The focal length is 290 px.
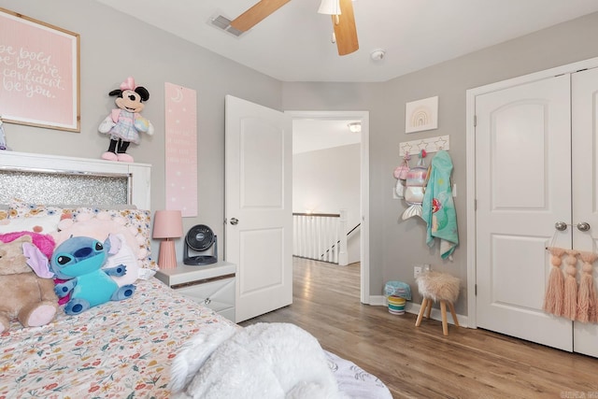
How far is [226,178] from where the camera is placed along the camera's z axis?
8.38ft

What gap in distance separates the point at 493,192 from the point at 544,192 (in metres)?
0.33

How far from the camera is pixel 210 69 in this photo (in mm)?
2551

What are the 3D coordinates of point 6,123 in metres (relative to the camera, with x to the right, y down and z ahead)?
(-1.64, -0.42, 1.60)

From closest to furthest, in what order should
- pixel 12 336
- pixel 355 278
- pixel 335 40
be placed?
pixel 12 336
pixel 335 40
pixel 355 278

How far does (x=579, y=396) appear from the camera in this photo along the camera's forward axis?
1.60 m

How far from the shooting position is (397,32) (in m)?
2.24

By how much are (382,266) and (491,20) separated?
236 cm

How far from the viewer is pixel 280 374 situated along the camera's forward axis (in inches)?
22.4

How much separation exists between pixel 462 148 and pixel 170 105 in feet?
8.32

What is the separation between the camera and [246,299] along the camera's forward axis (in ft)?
8.61

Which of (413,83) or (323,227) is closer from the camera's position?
(413,83)

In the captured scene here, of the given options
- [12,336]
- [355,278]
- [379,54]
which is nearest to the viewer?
[12,336]

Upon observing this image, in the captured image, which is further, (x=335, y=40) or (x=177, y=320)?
(x=335, y=40)

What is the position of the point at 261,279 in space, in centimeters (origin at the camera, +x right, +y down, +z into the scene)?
(-37, 78, 277)

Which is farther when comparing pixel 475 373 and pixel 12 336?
pixel 475 373

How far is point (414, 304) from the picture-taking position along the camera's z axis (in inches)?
114

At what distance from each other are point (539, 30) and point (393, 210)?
1866 mm

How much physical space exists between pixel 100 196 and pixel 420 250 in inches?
109

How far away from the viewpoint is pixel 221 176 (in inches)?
103

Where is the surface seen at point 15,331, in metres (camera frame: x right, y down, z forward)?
(-1.04, 0.48, 1.05)

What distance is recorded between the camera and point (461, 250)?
2.62m

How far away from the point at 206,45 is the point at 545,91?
8.98 feet
